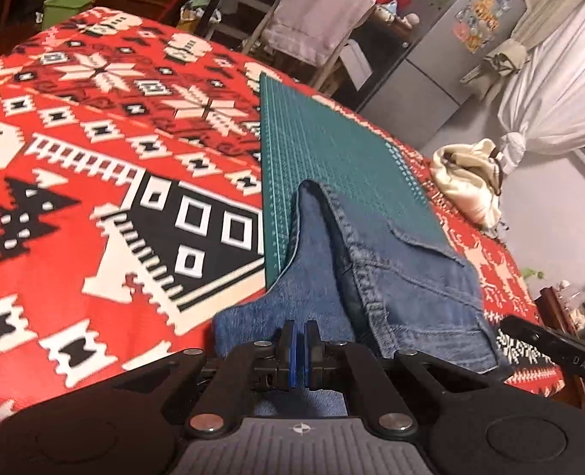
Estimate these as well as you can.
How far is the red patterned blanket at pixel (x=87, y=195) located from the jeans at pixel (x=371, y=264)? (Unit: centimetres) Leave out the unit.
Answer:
20.0
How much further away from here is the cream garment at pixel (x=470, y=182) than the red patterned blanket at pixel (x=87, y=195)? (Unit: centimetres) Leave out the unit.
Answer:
38.0
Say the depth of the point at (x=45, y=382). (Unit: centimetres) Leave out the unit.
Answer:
9.9
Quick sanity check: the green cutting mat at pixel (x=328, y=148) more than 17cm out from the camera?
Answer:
yep
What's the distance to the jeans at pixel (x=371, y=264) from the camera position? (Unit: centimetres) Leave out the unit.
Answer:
22.7
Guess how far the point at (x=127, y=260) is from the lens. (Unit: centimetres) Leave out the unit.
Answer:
16.3
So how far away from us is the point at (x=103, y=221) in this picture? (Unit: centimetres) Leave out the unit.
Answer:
16.8
